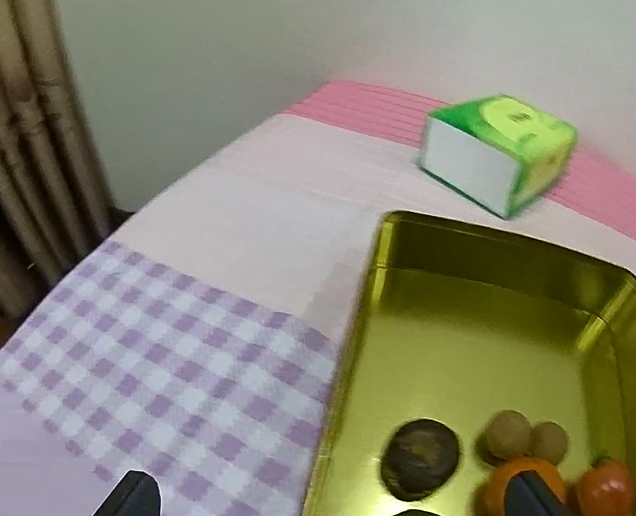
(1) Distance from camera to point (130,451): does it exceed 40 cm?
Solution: No.
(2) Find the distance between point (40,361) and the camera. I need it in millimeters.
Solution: 234 mm.
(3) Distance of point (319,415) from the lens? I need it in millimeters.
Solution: 208 mm.
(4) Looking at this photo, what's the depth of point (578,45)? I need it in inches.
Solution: 15.0 in.
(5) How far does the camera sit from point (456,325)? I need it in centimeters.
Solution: 25.0 cm.
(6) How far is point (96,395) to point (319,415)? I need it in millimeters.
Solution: 132 mm.
